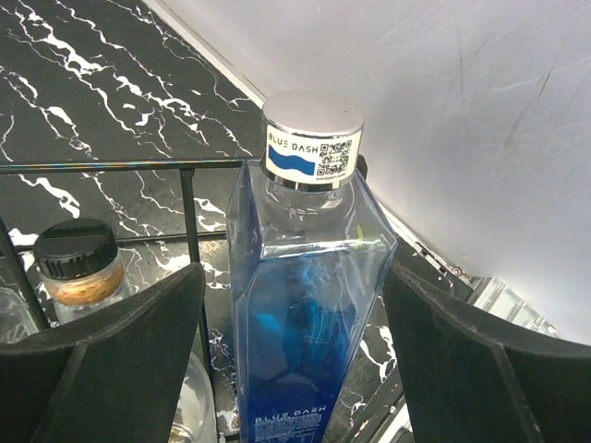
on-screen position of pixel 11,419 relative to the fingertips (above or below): Below
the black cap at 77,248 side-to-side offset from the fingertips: Left by 81mm
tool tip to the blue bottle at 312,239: 32mm
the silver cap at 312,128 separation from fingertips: 65mm
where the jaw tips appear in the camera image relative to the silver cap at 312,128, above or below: Below
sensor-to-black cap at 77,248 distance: 135mm
